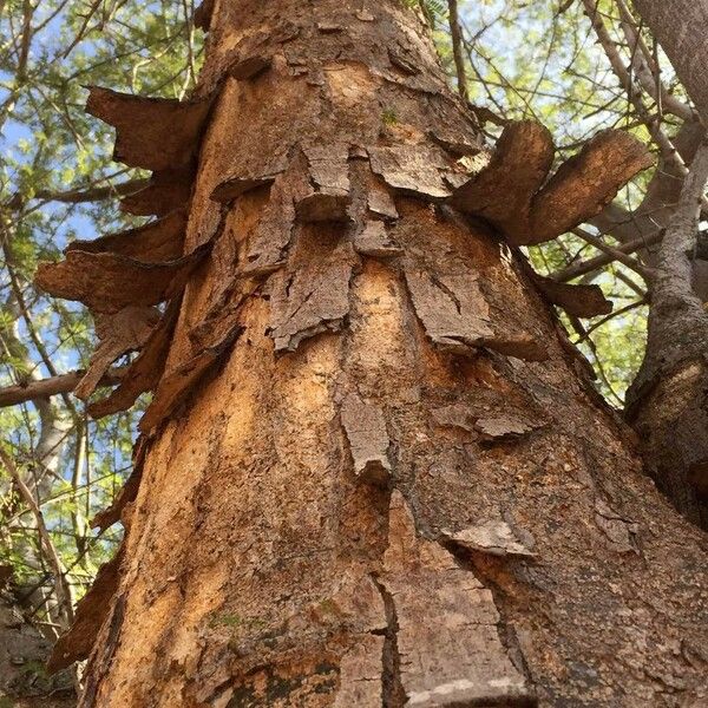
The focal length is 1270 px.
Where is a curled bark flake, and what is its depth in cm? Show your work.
Pixel: (559, 194)
Edge pixels: (453, 205), (649, 156)
Apparent span = √((649 - 453)² + (205 - 156)²) = 202 px
Physical span ≈ 22.0 cm
Depth = focal length × physical span / apparent span = 1270 × 22.0 / 202 = 138.3 cm
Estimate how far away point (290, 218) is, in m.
1.382
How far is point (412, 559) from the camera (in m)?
1.037
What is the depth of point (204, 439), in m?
1.239
